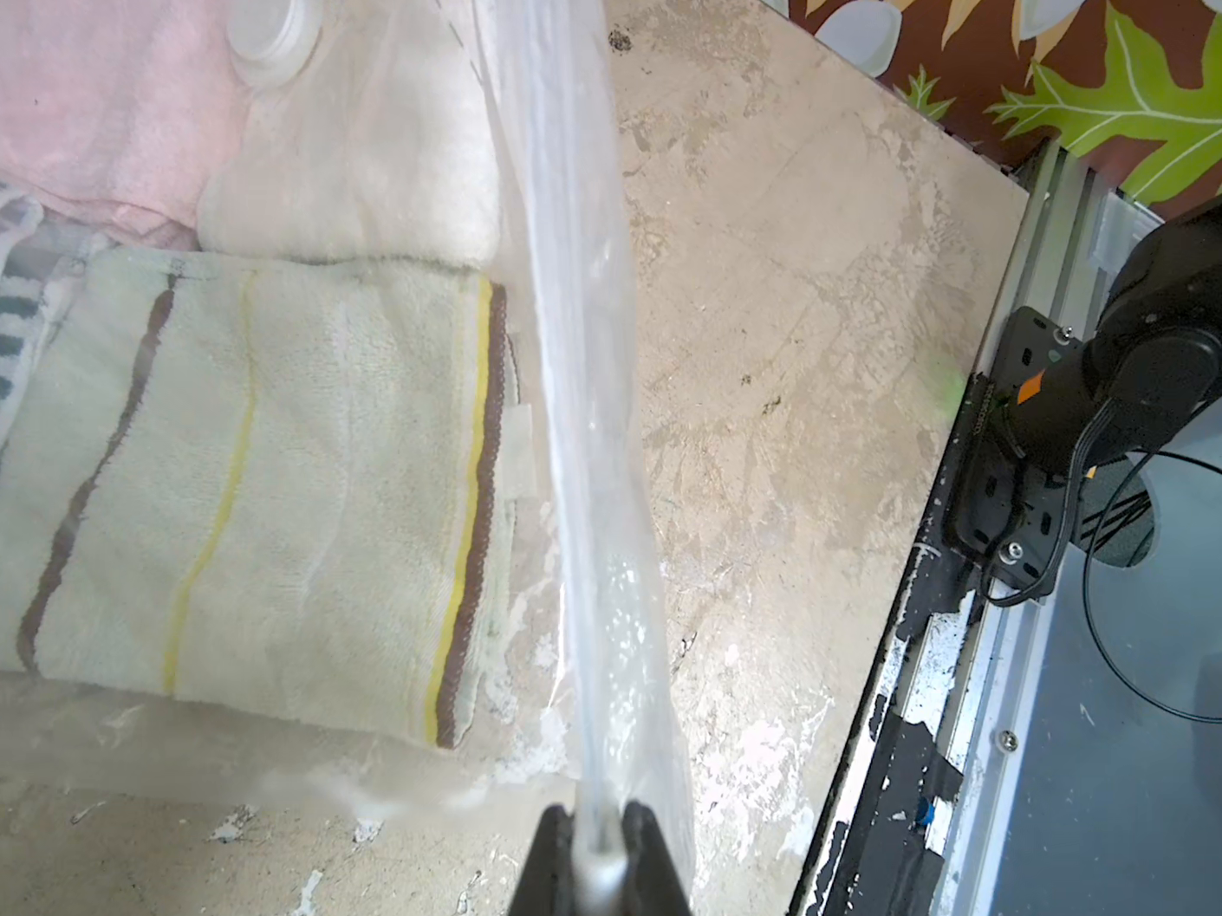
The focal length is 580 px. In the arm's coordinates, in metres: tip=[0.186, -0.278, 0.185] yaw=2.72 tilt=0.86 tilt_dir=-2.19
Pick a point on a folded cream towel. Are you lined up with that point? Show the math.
Folded cream towel: at (254, 485)
Spot straight below the gripper: (604, 839)
Offset right in the picture ~ -0.107 m
Offset up in the picture ~ 0.100 m
Picture right, in the arm's axes = (cos(yaw), sin(yaw)) = (cos(2.72), sin(2.72)) = (-0.912, 0.409)
Picture up, in the arm's axes = (-sin(yaw), cos(yaw)) = (-0.409, -0.912)
Move = offset right * picture right + offset up * picture up = -0.107 * (-0.912, 0.409) + 0.100 * (-0.409, -0.912) = (0.057, -0.135) m
New position = tip + move = (0.186, -0.278) + (0.057, -0.135) = (0.243, -0.413) m
Distance to move = sqrt(0.057**2 + (-0.135)**2) = 0.147 m
Lined up (within 0.02 m)? 0.147 >= 0.02, so no
